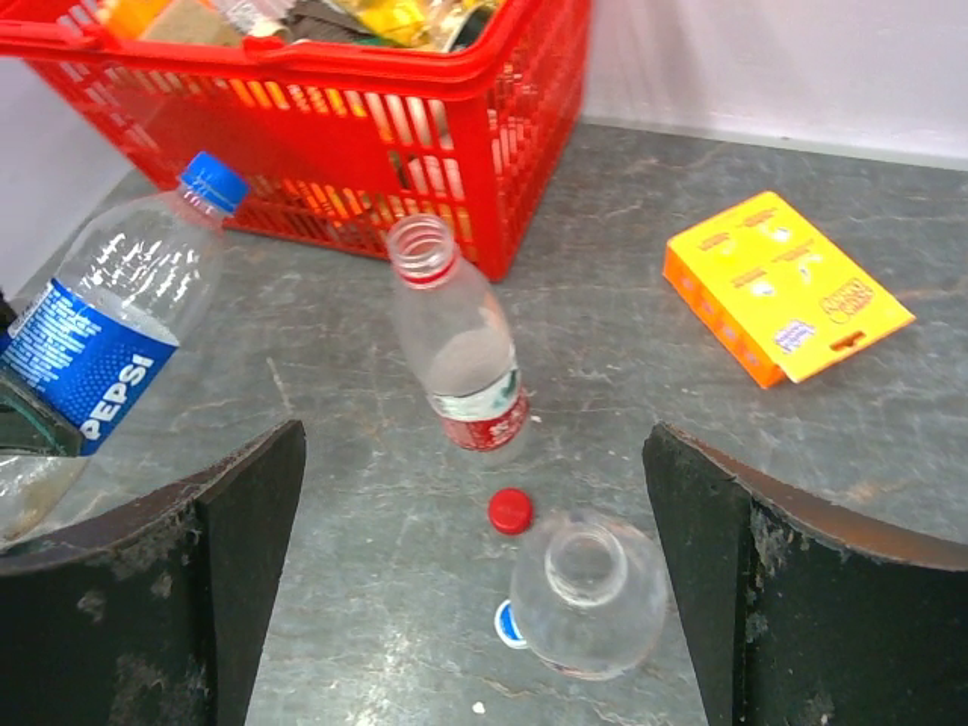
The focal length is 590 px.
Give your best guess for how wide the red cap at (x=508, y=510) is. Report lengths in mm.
31 mm

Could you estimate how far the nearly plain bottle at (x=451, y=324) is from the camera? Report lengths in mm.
301 mm

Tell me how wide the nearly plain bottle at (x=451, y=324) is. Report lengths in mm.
57 mm

